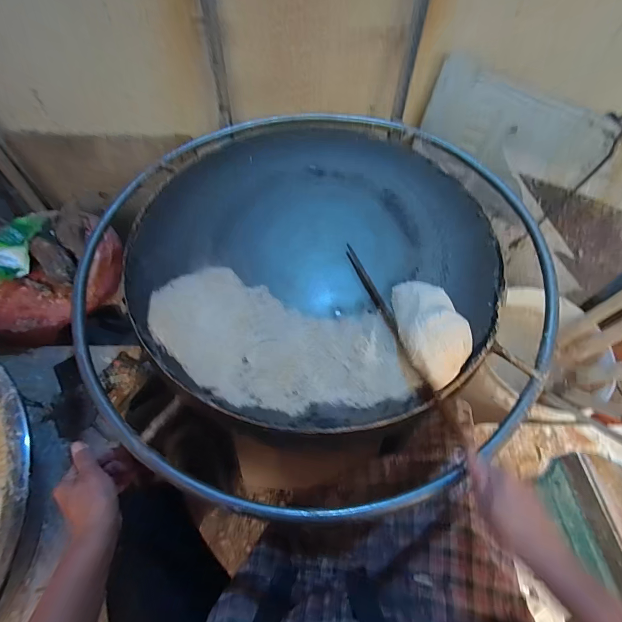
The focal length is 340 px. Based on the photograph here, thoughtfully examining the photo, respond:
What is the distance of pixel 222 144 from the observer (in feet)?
2.43

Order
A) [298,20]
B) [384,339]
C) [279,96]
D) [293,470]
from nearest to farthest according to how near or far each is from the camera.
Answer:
[384,339]
[298,20]
[279,96]
[293,470]

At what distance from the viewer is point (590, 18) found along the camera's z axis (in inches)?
30.78

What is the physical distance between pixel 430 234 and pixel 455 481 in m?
0.40

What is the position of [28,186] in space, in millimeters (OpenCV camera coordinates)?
(-816, -358, 970)

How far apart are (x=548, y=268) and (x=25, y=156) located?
1317 mm

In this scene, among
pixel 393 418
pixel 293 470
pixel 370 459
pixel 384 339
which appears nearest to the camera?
pixel 393 418

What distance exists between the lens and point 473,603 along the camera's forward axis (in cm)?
41.7

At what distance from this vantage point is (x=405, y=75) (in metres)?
0.78

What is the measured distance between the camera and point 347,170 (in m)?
0.68

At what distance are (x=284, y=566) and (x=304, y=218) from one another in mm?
566

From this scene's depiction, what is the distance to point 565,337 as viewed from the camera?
75.9cm

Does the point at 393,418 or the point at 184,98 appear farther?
the point at 184,98

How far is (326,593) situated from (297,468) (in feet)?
2.99

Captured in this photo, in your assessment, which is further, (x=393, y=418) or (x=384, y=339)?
(x=384, y=339)

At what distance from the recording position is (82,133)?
37.28 inches

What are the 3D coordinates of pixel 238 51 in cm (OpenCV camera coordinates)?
(-16.3, -58.7, 75.9)

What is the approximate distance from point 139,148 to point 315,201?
2.086 feet

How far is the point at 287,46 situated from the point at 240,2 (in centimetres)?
12.8

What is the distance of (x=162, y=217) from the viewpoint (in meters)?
0.60

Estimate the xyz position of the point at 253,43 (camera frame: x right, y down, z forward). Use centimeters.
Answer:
(-13.0, -60.5, 75.9)

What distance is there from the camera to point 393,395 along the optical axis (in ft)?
1.50

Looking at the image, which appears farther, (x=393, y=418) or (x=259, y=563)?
(x=259, y=563)
